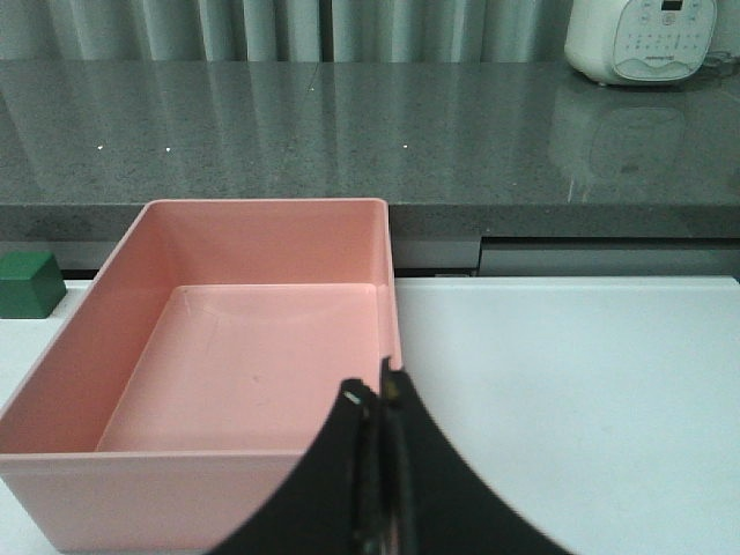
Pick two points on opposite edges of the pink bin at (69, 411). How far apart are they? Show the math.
Real size ≈ 36.7 cm
Edge pixels: (36, 521), (360, 199)
Size in the image = √((360 − 36)² + (521 − 199)²) = 457 px
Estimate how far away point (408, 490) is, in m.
0.075
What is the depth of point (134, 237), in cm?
52.1
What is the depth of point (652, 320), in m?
0.572
